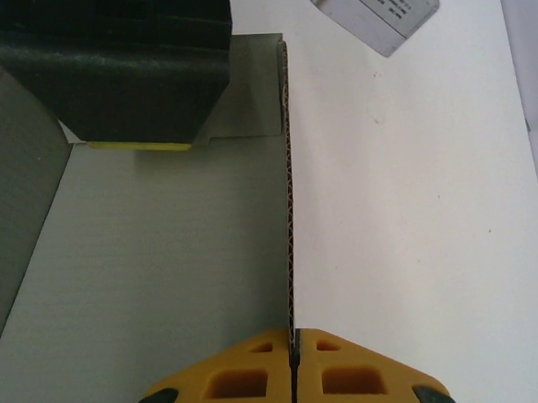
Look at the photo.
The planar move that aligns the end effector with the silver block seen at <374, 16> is 0.022 meters right and 0.079 meters up.
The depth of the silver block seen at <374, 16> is 0.108 meters.
